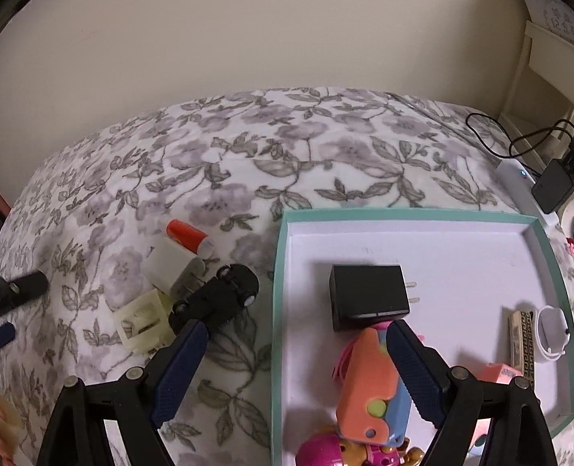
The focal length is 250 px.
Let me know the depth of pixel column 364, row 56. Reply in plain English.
Somewhere near 353 mm.
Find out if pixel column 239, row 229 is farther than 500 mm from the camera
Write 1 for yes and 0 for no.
0
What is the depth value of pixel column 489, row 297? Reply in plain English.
It's 162 mm away.
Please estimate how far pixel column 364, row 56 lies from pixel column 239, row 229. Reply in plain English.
It comes to 391 mm.
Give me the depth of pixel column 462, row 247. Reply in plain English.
I'd say 192 mm.
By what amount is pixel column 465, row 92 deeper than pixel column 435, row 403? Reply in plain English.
Just about 306 mm.
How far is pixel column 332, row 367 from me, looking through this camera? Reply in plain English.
About 152 mm from the camera.
